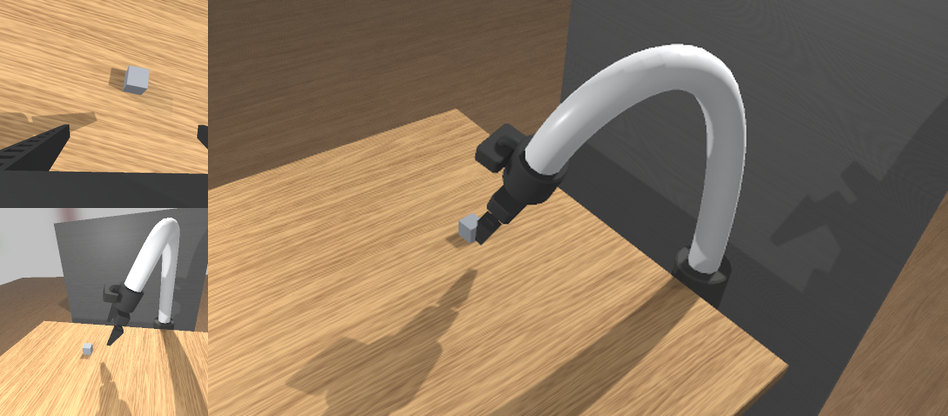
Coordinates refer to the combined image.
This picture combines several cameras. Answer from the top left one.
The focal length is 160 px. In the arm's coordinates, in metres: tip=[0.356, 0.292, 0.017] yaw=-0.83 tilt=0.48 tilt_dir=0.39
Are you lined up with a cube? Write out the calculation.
Cube: at (136, 80)
Where the gripper would land: (115, 137)
Error right in the image ~ 0.025 m
Error up in the image ~ 0.078 m
Image right, in the arm's axes = (cos(yaw), sin(yaw)) = (cos(-0.83), sin(-0.83)) = (0.675, -0.738)
Image up, in the arm's axes = (-sin(yaw), cos(yaw)) = (0.738, 0.675)
Move = error right * image right + error up * image up = 0.025 * (0.675, -0.738) + 0.078 * (0.738, 0.675) = (0.074, 0.034) m
New position = tip + move = (0.356, 0.292) + (0.074, 0.034) = (0.430, 0.326) m
Distance to move = sqrt(0.074**2 + 0.034**2) = 0.081 m
Lined up (within 0.02 m)? 0.081 >= 0.02, so no
